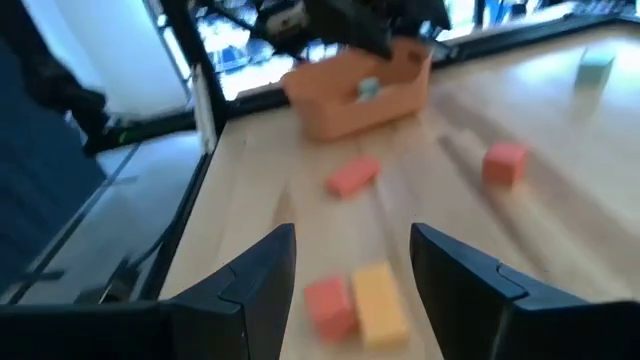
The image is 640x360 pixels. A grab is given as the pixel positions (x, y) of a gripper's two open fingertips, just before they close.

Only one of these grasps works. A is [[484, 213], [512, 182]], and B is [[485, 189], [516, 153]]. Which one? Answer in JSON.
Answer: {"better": "B", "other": "finger_hits_object"}

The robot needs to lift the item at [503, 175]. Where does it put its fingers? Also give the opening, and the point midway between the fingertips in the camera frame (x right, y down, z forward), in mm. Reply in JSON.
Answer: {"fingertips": [[459, 179], [548, 166]], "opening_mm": 85, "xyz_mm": [177, -8, 324]}

